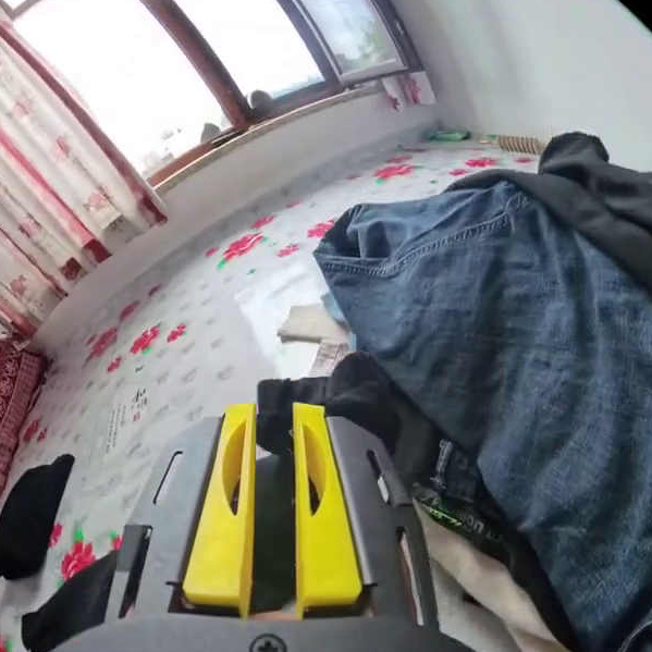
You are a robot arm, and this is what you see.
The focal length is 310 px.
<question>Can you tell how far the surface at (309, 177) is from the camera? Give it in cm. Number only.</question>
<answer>160</answer>
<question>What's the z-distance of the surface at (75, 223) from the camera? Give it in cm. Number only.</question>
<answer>113</answer>
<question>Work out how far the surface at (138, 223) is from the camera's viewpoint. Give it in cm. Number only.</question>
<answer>128</answer>
